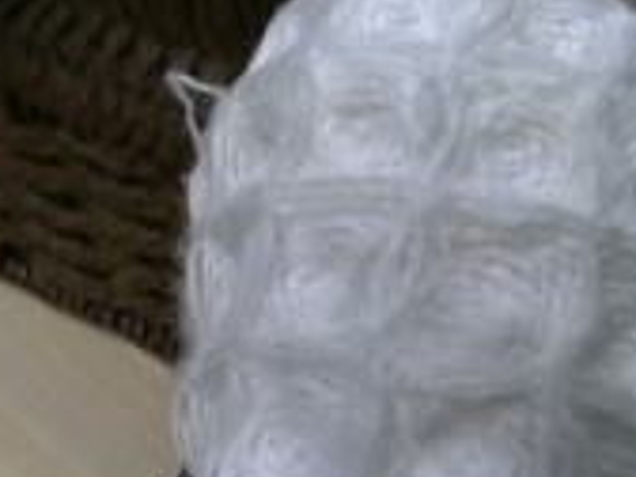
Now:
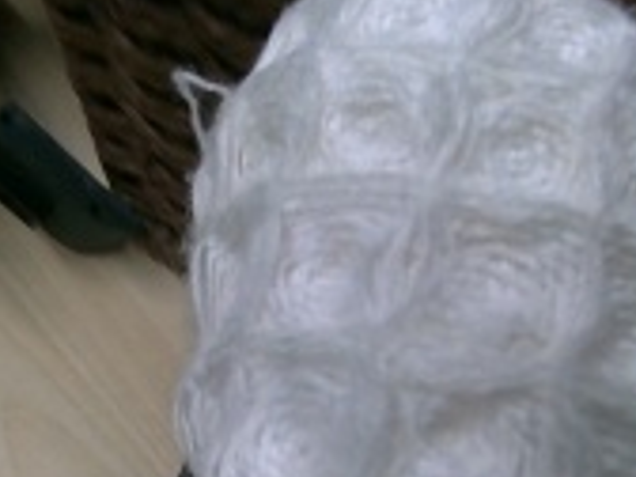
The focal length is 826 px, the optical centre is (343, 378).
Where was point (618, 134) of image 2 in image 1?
moved
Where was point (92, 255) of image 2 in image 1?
out of view
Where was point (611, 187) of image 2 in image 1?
moved
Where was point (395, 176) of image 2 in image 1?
moved
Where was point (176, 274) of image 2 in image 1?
out of view
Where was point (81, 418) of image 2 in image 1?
out of view
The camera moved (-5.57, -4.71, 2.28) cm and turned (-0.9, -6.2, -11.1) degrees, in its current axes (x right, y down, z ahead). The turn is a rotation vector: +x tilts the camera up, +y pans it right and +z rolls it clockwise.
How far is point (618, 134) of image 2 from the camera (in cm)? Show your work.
Match in image 1: it moved, so can't triangulate
Estimated depth ≈ 6.8 cm
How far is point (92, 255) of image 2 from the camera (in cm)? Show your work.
Match in image 1: out of view, so can't triangulate
Estimated depth ≈ 21.0 cm
